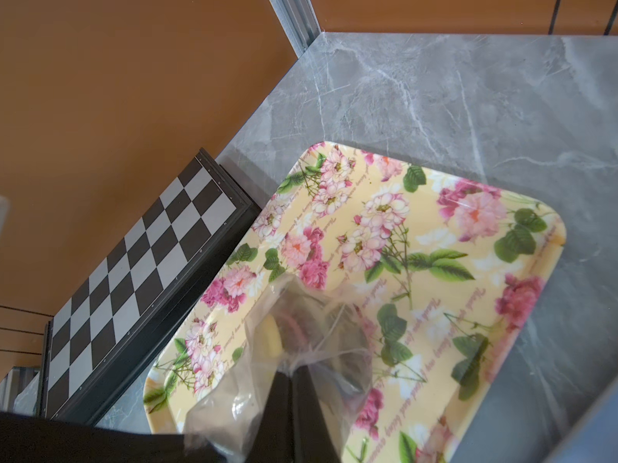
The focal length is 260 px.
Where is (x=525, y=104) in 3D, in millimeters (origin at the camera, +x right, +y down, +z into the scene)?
(171, -94, 215)

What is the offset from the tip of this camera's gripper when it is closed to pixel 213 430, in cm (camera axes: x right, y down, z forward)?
(-3.2, 2.3, 0.4)

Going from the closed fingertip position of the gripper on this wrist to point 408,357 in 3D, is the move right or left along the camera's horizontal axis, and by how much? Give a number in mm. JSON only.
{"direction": "right", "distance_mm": 69}

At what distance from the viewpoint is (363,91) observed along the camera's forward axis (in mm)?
307

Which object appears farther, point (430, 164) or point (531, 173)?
point (430, 164)

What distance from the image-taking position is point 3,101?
274mm

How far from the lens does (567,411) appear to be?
0.14 metres

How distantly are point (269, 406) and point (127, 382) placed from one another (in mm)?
293

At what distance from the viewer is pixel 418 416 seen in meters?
0.16

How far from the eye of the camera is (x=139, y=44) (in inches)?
12.95

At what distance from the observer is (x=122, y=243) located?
33.8 centimetres

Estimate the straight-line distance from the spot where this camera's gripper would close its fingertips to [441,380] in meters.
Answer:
0.11

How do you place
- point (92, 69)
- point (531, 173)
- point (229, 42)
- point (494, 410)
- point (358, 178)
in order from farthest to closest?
point (229, 42), point (92, 69), point (358, 178), point (531, 173), point (494, 410)

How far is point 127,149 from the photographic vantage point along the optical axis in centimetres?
37.3

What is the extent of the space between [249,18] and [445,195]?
15.82 inches

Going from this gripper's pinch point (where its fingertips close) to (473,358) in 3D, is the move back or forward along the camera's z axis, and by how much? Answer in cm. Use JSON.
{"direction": "forward", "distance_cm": 6.3}

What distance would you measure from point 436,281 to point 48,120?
18.30 inches

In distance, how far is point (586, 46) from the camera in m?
0.21

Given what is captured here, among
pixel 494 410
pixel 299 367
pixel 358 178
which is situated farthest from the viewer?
pixel 358 178

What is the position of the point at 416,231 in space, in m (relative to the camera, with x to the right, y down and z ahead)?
(0.081, 0.000, 0.205)

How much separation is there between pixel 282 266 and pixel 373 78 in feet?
0.76

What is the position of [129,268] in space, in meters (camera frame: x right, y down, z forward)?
(-0.218, 0.042, 0.302)

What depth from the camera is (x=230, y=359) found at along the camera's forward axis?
8.93 inches

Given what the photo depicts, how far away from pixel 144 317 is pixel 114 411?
0.11 meters

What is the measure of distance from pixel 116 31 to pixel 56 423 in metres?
0.41

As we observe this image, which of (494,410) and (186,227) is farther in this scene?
(186,227)
